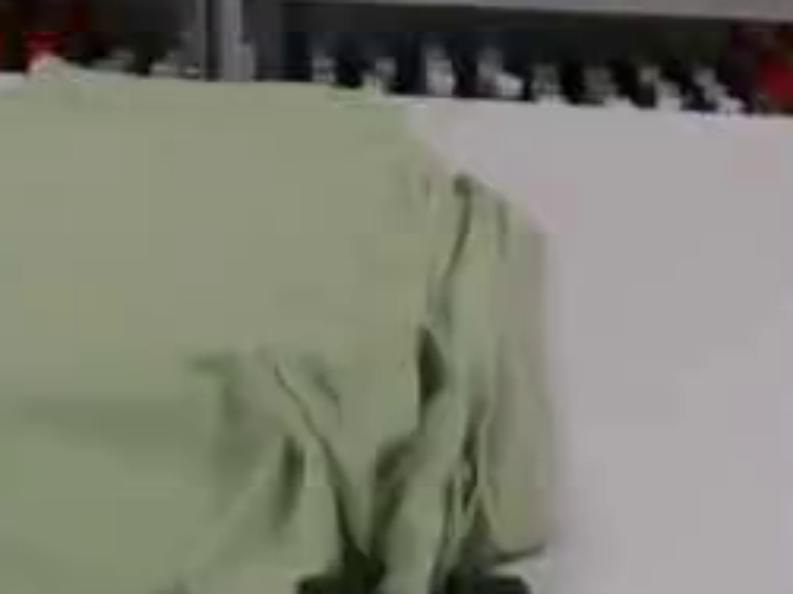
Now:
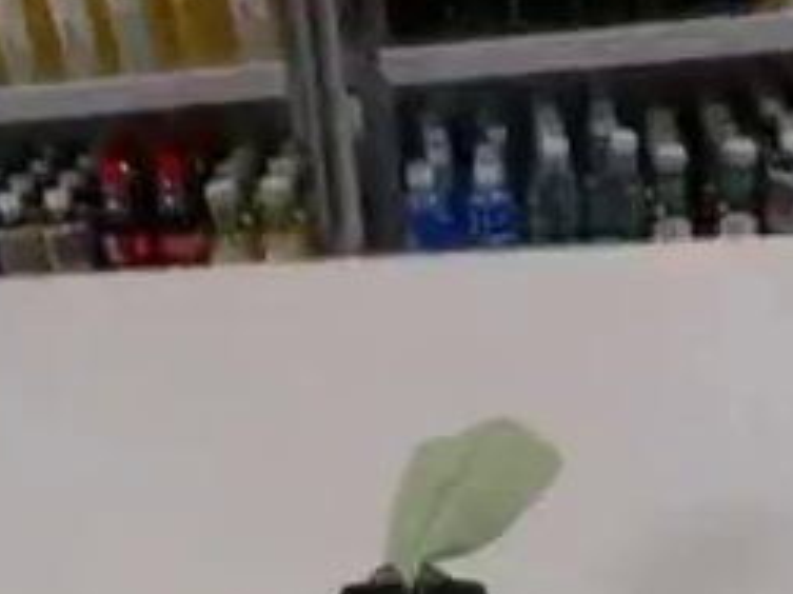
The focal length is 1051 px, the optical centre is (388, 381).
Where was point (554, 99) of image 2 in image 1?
[443, 41]
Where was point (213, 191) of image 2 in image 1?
hidden
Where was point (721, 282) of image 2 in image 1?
[613, 140]
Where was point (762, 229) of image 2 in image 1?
hidden
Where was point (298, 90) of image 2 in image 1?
out of view
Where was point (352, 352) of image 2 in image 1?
[247, 156]
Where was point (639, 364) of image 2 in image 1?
[533, 191]
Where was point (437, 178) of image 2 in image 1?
hidden
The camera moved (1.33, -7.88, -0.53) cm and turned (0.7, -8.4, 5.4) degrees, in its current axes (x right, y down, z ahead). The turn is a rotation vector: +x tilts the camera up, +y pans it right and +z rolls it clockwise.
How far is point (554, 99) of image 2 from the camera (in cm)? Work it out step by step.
In image 1: (443, 41)
Lens distortion: small
Corrected for the turn = (443, 41) rotated by (-0.7, 8.4, -5.4) degrees = (567, 39)
Parallax in y = 39 − 99 = -60 px
Pixels from centre = 39 − 381 = -342 px
Depth = (focal length × move down − pixels from centre × move ahead) / parallax = (1051 × (-7.88) − (-342) × (-0.53)) / (-60) = (-8281.88 − 181.26) / (-60) = -8463.14 / (-60) = 141.1 cm
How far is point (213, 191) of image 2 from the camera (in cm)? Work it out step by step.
In image 1: hidden, so can't triangulate
Depth by eye ≈ 132.6 cm
